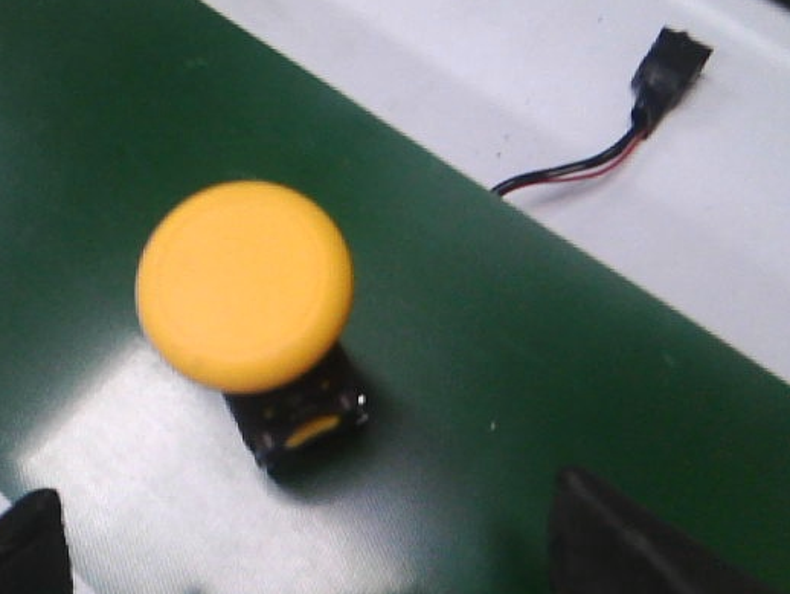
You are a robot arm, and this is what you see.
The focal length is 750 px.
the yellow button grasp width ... 2.8 cm
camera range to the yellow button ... 9.6 cm
